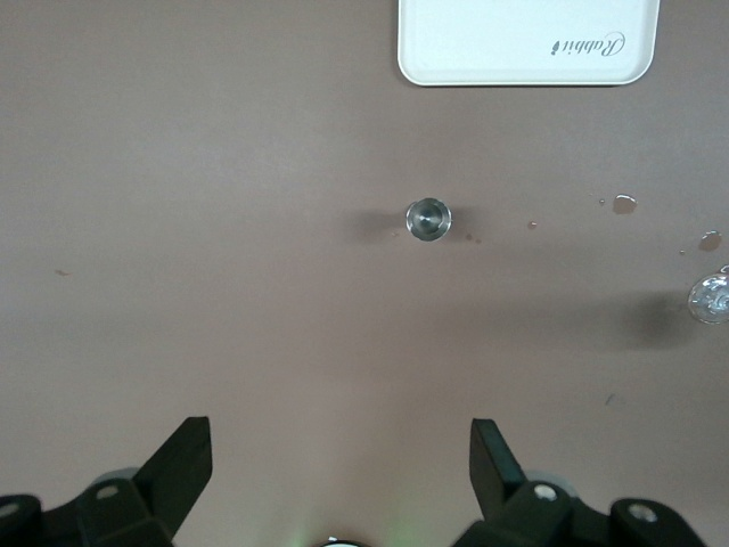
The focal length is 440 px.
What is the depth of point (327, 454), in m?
0.67
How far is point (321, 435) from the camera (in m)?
0.66
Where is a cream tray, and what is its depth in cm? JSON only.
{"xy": [527, 42], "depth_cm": 54.0}
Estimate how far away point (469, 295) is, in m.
0.61
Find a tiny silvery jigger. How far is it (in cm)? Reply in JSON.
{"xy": [428, 219], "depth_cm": 49.2}
